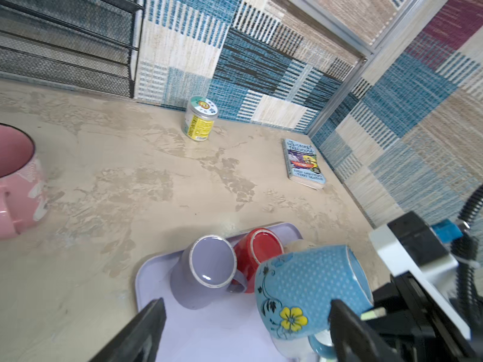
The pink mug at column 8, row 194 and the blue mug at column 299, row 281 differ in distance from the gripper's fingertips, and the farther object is the pink mug.
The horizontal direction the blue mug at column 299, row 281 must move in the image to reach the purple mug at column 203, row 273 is left.
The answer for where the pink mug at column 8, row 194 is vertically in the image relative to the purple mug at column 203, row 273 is up.
